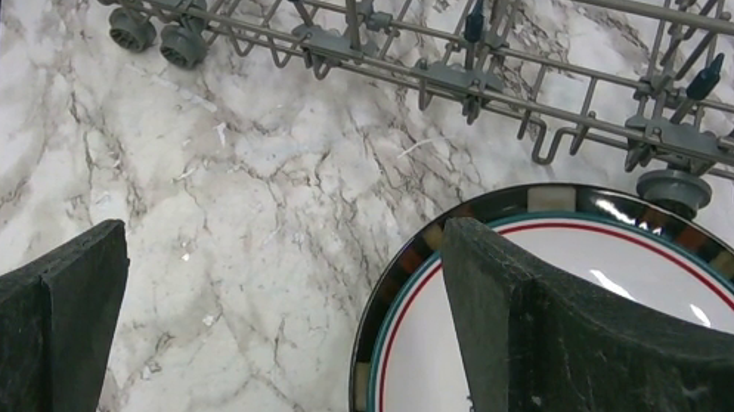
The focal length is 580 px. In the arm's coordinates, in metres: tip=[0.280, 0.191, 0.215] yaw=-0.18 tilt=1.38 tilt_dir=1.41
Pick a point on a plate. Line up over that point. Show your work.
Plate: at (649, 257)
Going straight down, the gripper lands at: (338, 362)
Error right in the picture ~ 0.163 m
Error up in the picture ~ 0.040 m
Picture right, in the arm's axes = (cos(yaw), sin(yaw)) = (cos(-0.18), sin(-0.18)) = (0.984, -0.179)
Picture up, in the arm's axes = (-sin(yaw), cos(yaw)) = (0.179, 0.984)
Move = error right * picture right + error up * picture up = 0.163 * (0.984, -0.179) + 0.040 * (0.179, 0.984) = (0.168, 0.010) m
New position = tip + move = (0.280, 0.191) + (0.168, 0.010) = (0.448, 0.201) m
Distance to move = sqrt(0.168**2 + 0.010**2) = 0.168 m
Lined up to begin with (within 0.02 m)? 0.168 >= 0.02, so no
